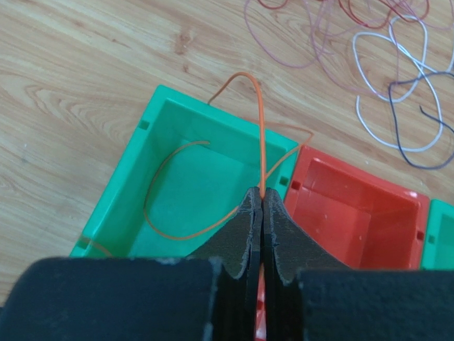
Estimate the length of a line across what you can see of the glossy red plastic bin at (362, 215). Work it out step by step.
Physical span ≈ 11.9 cm
Edges: (288, 189), (422, 246)
Span in pixels = √((422 − 288)² + (246 − 189)²) = 146 px
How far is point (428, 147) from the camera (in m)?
0.394
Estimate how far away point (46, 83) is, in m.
0.315
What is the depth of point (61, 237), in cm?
28.3
